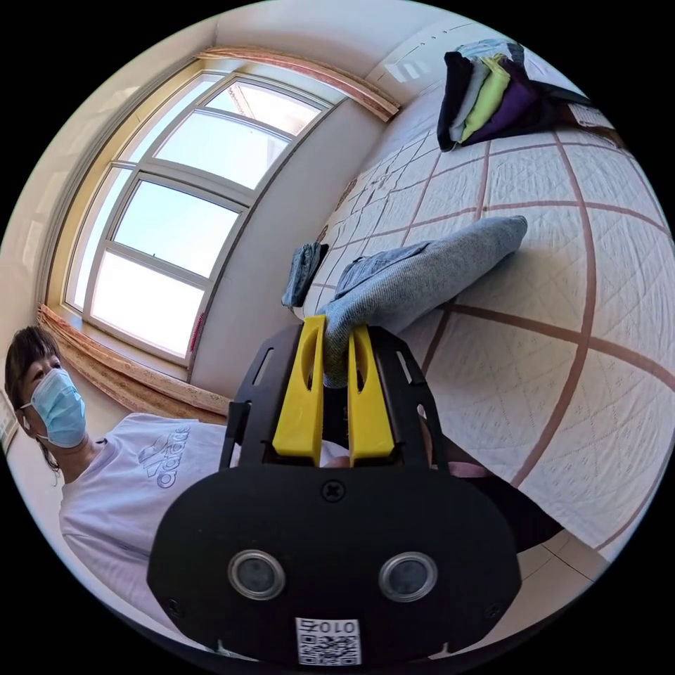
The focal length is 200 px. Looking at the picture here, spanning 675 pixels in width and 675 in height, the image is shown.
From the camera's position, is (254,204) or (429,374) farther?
(254,204)

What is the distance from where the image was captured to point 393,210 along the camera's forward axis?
19.45 inches

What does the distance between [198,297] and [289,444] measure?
1.631 m

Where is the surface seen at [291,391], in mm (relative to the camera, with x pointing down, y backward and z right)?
(19, -78, -19)

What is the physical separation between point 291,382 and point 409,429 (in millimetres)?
51

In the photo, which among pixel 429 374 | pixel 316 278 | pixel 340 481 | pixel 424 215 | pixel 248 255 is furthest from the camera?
pixel 248 255

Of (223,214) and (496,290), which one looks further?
(223,214)

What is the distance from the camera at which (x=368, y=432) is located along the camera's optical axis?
65 millimetres

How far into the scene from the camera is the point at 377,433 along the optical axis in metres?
0.065

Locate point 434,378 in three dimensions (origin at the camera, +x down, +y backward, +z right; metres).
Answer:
(0.046, -0.248, 0.131)

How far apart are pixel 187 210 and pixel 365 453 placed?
1850 mm

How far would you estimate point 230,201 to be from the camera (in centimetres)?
110.7

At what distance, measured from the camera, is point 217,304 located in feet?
3.872

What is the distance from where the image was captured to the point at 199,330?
118.0 cm

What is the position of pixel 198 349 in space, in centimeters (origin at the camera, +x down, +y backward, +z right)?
(3.0, -120.0, -100.2)

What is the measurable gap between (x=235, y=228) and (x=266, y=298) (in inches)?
22.88

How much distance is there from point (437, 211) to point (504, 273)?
0.824 feet

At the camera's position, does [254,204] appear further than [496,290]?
Yes

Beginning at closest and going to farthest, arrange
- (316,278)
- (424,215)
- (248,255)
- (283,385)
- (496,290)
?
(283,385) < (496,290) < (424,215) < (316,278) < (248,255)

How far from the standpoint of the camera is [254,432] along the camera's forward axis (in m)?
0.063

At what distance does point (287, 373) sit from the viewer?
0.084 meters

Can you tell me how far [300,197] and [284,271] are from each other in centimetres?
55.3

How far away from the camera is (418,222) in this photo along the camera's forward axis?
373mm
